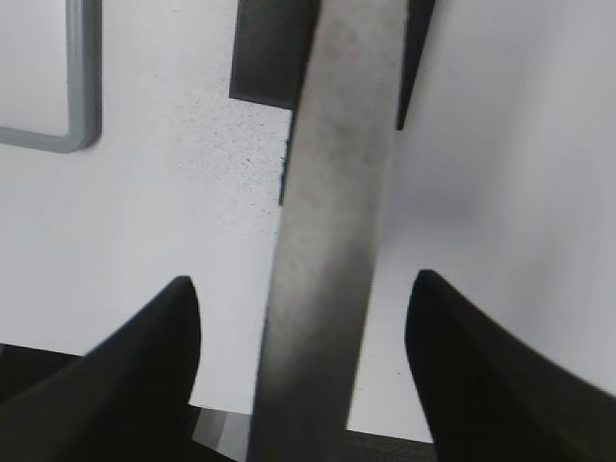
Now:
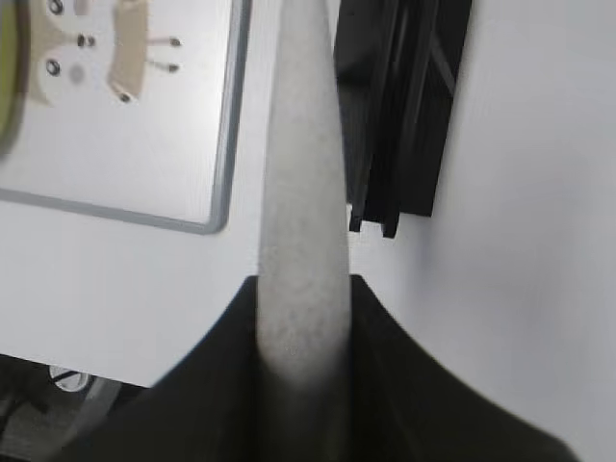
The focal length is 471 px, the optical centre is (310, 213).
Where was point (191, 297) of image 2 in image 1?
[60, 239]
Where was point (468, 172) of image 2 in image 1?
[462, 63]
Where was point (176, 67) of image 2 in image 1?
out of view
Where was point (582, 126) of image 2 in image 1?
out of view
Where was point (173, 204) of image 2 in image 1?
[8, 105]
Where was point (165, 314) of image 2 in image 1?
[26, 260]
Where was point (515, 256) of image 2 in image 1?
[511, 184]
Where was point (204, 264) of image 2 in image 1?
[73, 194]
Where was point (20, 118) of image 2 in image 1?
out of view
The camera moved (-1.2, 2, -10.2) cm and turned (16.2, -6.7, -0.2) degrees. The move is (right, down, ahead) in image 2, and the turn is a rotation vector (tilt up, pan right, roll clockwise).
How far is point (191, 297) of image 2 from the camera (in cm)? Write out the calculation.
Match in image 1: (60, 239)
Lens distortion: small
With the camera's turn undone = (60, 239) rotated by (-16.2, 6.7, 0.2) degrees = (115, 372)
Parallax in x = 115 - 191 = -76 px
Pixels from centre = 115 - 310 = -195 px
Depth = (focal length * move right - pixels from centre * move ahead) / parallax = (471 * (-1.2) - (-195) * (-10.2)) / (-76) = (-565.2 - 1989) / (-76) = -2554.2 / (-76) = 33.6 cm
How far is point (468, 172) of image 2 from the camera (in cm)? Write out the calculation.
Match in image 1: (462, 63)
Lens distortion: small
With the camera's turn undone = (462, 63) rotated by (-16.2, 6.7, 0.2) degrees = (517, 198)
Parallax in x = 517 - 468 = 49 px
Pixels from centre = 517 - 310 = 207 px
Depth = (focal length * move right - pixels from centre * move ahead) / parallax = (471 * (-1.2) - 207 * (-10.2)) / 49 = (-565.2 - (-2111.4)) / 49 = 1546.2 / 49 = 31.6 cm
